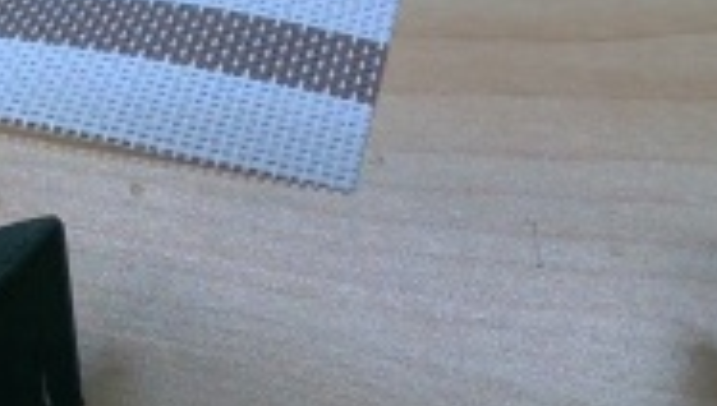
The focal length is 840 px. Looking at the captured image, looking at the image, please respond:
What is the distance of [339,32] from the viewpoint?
0.13 metres

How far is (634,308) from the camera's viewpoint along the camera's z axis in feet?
0.35

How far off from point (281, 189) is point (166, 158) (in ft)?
0.06

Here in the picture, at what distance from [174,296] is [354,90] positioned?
40 mm

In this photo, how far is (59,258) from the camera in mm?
81

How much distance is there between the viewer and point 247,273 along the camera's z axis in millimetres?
107

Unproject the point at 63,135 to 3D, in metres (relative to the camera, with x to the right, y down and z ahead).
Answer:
(-0.042, -0.009, 0.117)

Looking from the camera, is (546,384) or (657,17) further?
(657,17)

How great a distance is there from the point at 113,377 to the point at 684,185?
79 mm

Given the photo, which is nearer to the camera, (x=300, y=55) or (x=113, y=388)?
(x=113, y=388)

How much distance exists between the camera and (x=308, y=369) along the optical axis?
10.1 cm

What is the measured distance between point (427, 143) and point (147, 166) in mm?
39

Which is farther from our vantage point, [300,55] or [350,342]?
[300,55]

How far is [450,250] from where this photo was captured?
10.9cm

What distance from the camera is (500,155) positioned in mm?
116

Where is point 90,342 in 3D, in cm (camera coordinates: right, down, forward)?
(-3.3, 1.7, 10.2)

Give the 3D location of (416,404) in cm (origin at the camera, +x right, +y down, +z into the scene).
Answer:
(0.7, 2.4, 9.9)

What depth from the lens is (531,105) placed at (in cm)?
12.0

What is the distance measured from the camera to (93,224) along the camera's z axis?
4.33 inches

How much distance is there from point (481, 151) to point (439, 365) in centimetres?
3.2
